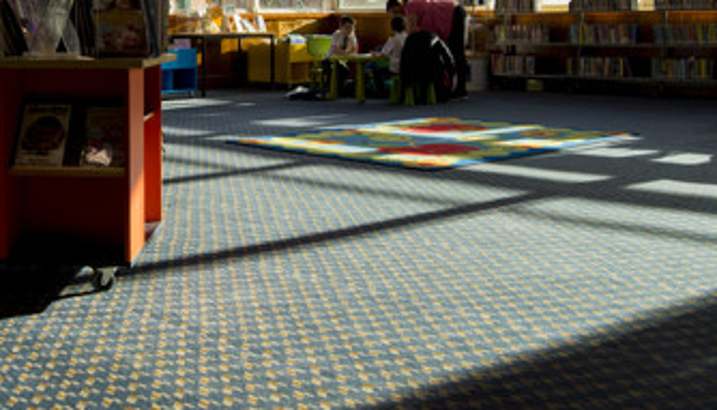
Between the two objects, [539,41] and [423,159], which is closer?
[423,159]

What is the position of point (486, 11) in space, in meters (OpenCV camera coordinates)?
(1.95, -2.98, 14.03)

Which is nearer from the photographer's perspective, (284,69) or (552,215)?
(552,215)

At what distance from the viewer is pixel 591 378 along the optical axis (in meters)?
2.65

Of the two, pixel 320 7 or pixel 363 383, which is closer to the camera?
pixel 363 383

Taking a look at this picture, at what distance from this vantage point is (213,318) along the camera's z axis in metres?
3.09

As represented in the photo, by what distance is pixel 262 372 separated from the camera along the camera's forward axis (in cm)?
263

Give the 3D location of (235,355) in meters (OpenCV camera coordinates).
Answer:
(-0.37, 0.45, 2.75)

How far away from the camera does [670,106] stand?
11.1 m

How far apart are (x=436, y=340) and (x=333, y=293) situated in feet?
1.96

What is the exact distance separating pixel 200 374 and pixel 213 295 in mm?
774

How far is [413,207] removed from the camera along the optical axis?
499 cm

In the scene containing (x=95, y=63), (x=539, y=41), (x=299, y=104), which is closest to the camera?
(x=95, y=63)

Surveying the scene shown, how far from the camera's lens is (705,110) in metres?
10.5

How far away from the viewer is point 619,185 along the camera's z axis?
5665 millimetres

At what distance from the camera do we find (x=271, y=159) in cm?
662

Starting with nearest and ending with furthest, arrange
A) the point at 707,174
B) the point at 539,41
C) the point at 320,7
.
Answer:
the point at 707,174, the point at 539,41, the point at 320,7

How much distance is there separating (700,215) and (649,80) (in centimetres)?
804

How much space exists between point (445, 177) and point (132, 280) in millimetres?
2849

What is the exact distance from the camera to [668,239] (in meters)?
4.34

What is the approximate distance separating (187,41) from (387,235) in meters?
8.98

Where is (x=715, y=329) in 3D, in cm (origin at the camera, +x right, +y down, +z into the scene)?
(114, 39, 308)

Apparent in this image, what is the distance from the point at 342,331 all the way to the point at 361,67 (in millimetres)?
8524
